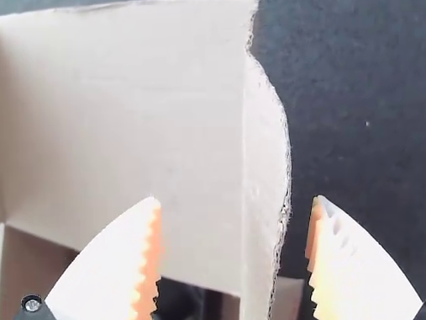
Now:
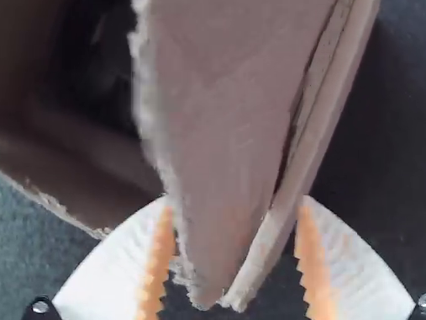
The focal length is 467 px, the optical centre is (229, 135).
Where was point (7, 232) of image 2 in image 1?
out of view
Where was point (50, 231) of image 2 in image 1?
out of view
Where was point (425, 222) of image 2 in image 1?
out of view
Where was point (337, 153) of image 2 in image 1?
out of view
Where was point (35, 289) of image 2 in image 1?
out of view
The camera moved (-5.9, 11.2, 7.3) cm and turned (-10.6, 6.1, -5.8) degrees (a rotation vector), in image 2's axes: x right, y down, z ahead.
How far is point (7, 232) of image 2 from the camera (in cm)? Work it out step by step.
Same point in image 1: out of view, so can't triangulate
Depth: about 25.3 cm
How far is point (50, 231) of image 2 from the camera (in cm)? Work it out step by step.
Same point in image 1: out of view, so can't triangulate
Depth: about 24.4 cm
